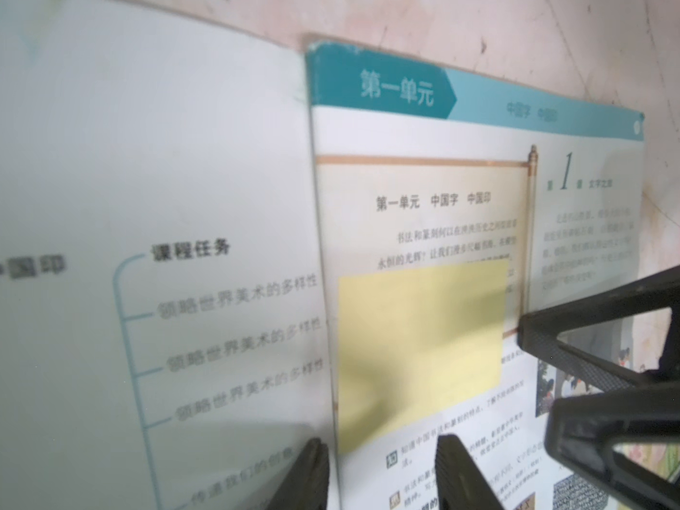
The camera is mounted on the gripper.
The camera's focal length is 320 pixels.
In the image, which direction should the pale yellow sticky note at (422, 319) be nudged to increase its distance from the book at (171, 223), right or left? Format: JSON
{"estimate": "right"}

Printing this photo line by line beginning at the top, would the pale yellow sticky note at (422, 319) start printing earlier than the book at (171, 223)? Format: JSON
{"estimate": "no"}

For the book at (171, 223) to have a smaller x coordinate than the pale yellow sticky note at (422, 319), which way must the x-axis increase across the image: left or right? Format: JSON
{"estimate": "right"}

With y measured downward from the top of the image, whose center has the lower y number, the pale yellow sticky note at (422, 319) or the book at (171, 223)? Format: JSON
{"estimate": "the book"}

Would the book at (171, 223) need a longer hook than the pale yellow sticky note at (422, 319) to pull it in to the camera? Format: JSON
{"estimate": "no"}

